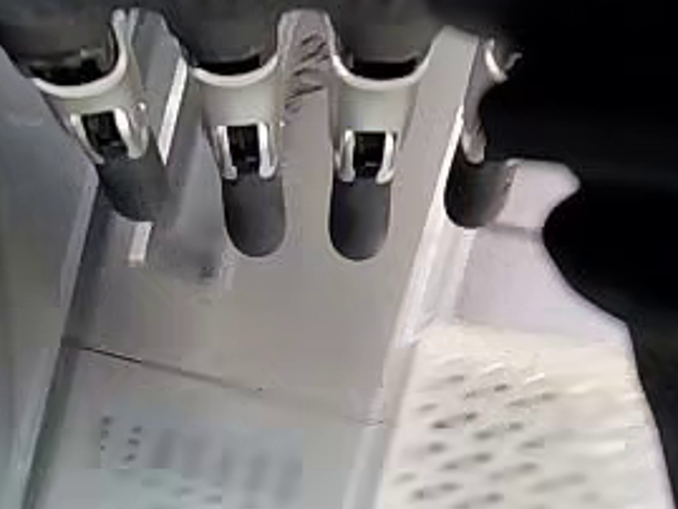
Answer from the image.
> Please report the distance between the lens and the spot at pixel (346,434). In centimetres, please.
29.4
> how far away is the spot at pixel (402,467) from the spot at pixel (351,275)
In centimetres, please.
7.9
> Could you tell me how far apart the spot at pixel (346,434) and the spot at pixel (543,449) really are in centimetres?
7.5
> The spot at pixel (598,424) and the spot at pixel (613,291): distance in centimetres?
24.6
